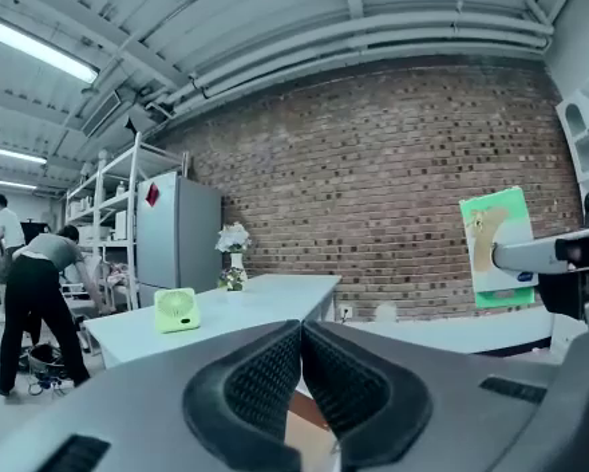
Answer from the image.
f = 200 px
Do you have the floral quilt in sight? nope
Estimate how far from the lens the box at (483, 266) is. 0.17 m
